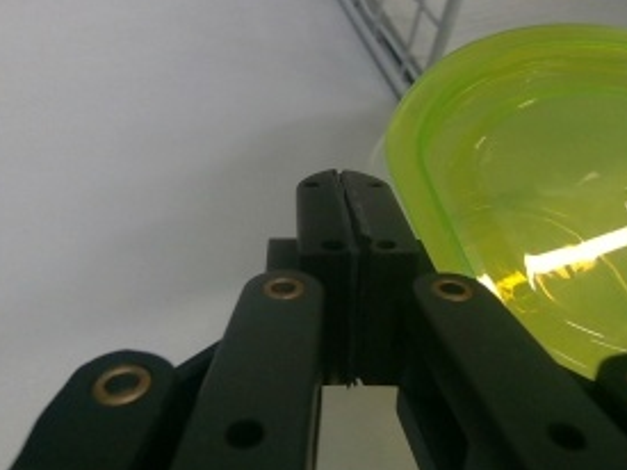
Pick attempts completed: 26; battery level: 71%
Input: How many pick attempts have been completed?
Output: 26 pick attempts
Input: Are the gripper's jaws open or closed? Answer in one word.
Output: Closed
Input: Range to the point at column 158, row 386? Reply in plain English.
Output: The depth at the point at column 158, row 386 is 6.0 cm.
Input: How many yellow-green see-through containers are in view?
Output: There is one yellow-green see-through container.
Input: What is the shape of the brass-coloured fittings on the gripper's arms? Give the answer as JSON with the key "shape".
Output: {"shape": "ring"}
